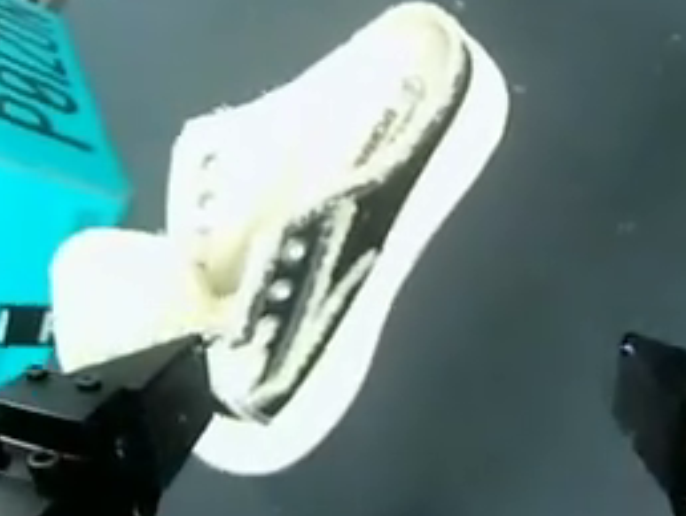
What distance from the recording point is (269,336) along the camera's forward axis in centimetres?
23.1

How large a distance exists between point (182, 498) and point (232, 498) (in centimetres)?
5.5

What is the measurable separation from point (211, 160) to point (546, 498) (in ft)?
0.696

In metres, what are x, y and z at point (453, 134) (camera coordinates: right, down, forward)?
(0.048, -0.054, 0.239)

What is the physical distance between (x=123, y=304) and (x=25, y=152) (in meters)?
0.228

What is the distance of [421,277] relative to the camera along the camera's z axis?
0.277 meters

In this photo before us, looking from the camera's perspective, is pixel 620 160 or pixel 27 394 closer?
pixel 27 394

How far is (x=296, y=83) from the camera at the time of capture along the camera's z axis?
25.7 centimetres

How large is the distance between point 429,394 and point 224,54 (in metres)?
0.287

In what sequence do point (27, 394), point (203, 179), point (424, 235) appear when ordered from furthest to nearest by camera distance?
point (424, 235), point (203, 179), point (27, 394)

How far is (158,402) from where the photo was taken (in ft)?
0.296

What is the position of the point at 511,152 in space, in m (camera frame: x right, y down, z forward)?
(0.080, -0.049, 0.255)

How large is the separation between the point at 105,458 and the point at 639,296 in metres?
0.210

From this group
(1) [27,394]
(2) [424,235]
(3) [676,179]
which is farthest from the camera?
(2) [424,235]

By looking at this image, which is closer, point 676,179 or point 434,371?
point 676,179

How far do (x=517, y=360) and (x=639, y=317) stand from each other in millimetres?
58

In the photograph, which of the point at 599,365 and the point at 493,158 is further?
the point at 493,158

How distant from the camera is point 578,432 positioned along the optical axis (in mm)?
221

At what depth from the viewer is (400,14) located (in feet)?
0.805

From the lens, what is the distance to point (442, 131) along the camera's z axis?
0.762ft

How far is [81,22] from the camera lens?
595 millimetres

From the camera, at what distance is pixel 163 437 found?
9.1cm

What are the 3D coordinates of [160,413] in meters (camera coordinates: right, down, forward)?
(-0.031, 0.027, 0.091)
